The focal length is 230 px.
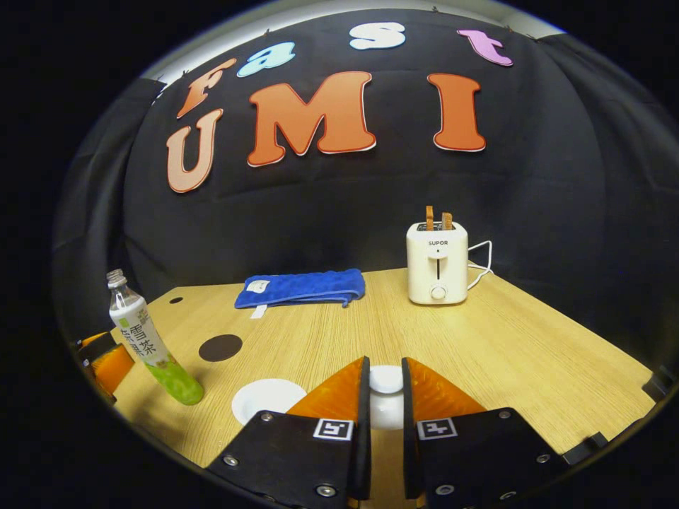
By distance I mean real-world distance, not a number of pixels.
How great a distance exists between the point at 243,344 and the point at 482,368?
1.275 feet

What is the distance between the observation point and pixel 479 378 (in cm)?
19.4

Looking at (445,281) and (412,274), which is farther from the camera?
(412,274)

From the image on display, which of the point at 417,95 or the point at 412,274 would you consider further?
the point at 417,95

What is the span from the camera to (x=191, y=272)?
2.325 feet

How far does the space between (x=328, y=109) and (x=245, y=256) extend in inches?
22.21

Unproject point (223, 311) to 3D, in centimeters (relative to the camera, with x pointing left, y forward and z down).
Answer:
(31.1, 52.5, 16.1)

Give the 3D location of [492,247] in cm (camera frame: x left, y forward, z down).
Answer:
(-48.5, 60.9, -2.8)

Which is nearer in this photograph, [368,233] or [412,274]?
[412,274]

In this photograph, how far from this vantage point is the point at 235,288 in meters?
0.69

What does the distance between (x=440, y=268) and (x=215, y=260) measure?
696 millimetres

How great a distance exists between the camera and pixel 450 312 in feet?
1.25

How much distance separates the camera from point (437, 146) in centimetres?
53.7

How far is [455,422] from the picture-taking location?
5.2 cm

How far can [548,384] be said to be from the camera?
13.2 centimetres

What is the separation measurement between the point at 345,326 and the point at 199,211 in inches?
25.12

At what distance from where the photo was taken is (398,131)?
537mm

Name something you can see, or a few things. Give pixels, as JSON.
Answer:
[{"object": "lid", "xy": [385, 379]}]
